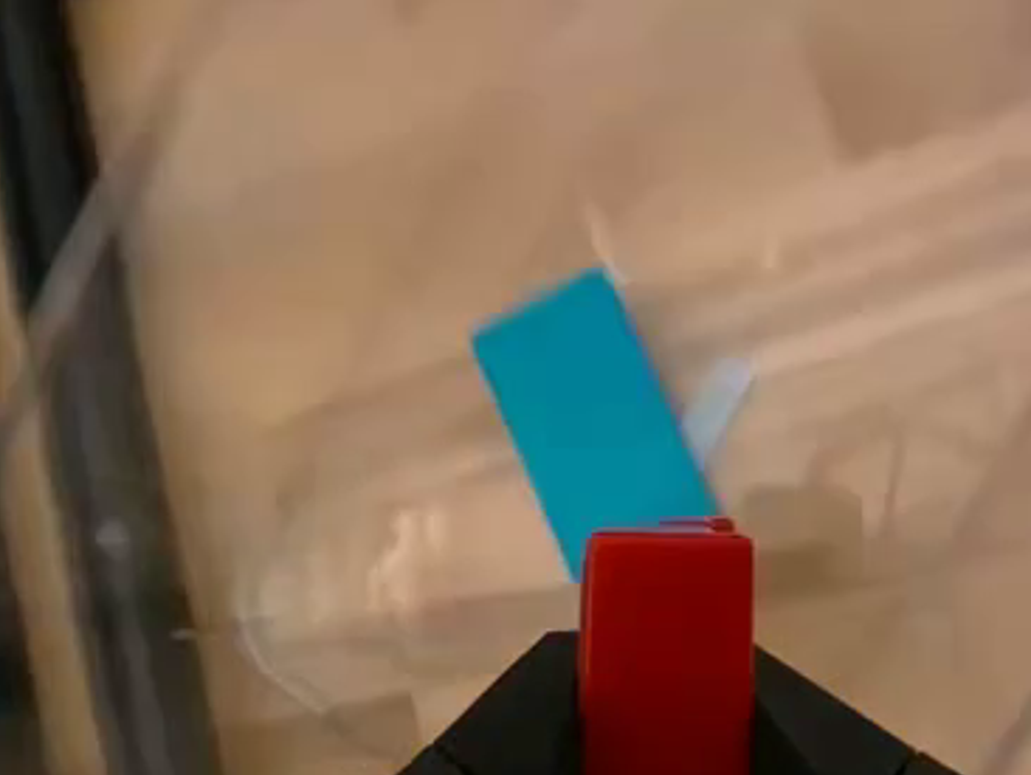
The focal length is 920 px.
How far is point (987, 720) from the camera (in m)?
0.200
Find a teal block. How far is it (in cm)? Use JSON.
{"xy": [590, 421], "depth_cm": 20.5}
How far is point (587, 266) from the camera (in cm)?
22.4
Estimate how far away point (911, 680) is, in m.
0.204
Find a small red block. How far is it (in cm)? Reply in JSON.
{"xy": [666, 632], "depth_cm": 8.6}
